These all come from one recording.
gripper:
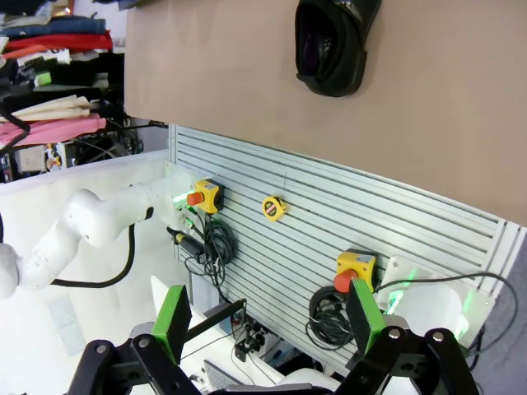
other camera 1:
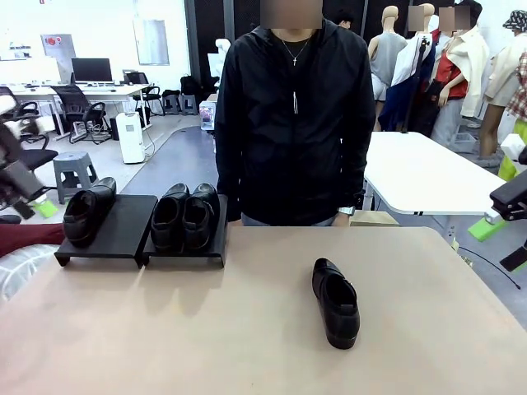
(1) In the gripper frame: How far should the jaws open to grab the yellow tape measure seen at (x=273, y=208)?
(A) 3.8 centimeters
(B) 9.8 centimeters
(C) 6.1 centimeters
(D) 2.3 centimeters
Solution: (C) 6.1 centimeters
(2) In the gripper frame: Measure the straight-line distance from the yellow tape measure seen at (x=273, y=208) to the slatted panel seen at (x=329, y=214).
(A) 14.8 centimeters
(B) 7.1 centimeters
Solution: (A) 14.8 centimeters
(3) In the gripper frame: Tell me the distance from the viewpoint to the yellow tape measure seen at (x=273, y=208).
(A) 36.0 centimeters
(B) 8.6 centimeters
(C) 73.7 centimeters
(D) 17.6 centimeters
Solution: (C) 73.7 centimeters
